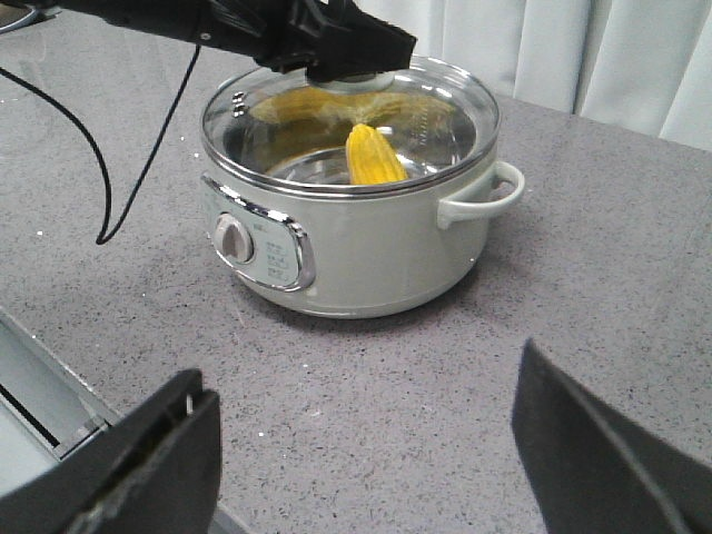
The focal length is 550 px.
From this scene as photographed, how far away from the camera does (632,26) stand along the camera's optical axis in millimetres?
628

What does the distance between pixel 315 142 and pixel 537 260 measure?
243 millimetres

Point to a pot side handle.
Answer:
[490, 195]

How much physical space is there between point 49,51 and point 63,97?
0.660ft

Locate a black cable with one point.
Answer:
(108, 191)

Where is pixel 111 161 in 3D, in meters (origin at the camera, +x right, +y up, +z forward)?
(-0.286, 0.110, 0.656)

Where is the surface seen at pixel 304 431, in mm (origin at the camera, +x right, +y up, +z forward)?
(-33, -122, 379)

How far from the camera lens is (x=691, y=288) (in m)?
0.48

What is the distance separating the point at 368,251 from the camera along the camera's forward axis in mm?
383

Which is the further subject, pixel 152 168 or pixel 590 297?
pixel 152 168

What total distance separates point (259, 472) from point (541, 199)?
1.305 feet

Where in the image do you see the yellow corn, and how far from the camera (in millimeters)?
[375,156], 470 millimeters

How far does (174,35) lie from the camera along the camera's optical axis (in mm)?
345

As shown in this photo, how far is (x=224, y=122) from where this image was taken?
0.45m

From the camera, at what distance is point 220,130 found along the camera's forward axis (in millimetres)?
439

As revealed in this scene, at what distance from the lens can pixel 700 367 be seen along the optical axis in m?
0.41

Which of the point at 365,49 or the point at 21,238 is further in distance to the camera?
the point at 21,238

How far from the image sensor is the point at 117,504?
0.07 m

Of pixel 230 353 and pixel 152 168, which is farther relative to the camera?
pixel 152 168

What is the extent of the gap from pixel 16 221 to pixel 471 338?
1.544 feet
